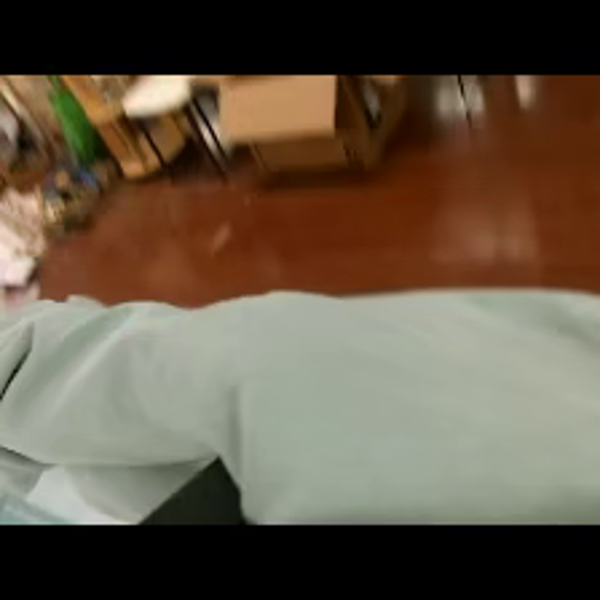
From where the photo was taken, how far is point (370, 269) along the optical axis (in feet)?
5.036

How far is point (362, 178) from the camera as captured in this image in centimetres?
171.9

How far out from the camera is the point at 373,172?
67.66 inches

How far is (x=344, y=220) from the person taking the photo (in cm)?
165.4

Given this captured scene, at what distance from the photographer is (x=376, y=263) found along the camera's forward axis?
5.038 feet

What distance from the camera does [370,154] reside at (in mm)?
1724
